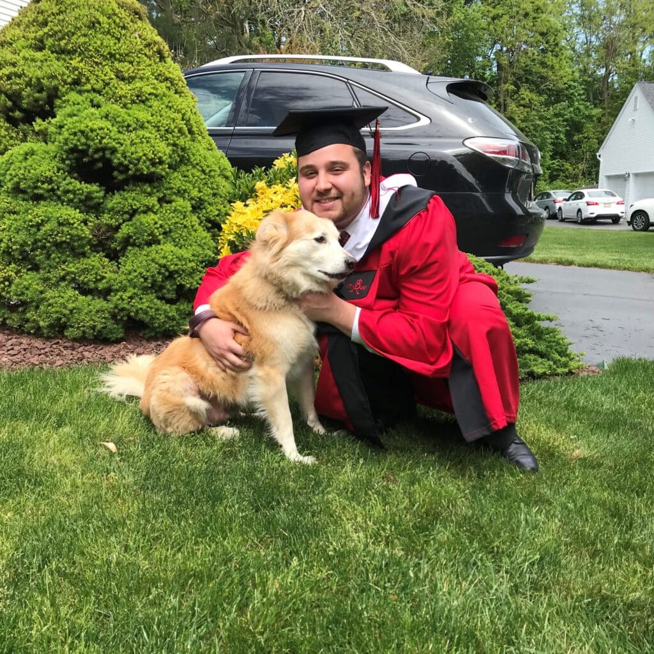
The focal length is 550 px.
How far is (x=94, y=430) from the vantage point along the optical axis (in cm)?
317

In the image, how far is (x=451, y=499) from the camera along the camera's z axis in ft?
8.18

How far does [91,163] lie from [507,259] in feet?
13.1

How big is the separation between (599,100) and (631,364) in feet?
181

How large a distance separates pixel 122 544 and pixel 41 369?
2625mm

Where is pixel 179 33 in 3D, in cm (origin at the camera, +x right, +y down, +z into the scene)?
(-595, -1180, 2223)

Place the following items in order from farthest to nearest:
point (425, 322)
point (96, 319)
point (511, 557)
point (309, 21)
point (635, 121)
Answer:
point (635, 121), point (309, 21), point (96, 319), point (425, 322), point (511, 557)

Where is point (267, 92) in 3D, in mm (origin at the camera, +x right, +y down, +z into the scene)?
(-591, -2348, 5531)

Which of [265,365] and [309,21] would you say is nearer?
[265,365]

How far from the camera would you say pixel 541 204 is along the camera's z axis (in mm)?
34000

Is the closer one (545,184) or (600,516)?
(600,516)

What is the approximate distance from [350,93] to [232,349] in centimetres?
343

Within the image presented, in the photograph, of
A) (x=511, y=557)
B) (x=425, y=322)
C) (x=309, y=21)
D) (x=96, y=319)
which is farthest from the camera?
(x=309, y=21)

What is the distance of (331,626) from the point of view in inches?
66.5

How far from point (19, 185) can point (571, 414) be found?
4482 mm

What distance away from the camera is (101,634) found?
1632mm

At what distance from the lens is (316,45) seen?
16906 millimetres

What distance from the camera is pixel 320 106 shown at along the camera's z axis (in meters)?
5.46

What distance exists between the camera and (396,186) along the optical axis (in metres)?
2.96

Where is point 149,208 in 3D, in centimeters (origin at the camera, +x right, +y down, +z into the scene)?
(-148, -99, 461)

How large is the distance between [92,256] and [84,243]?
0.12 meters

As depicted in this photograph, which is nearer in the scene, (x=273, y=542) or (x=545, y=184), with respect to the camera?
(x=273, y=542)

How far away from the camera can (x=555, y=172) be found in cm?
4656
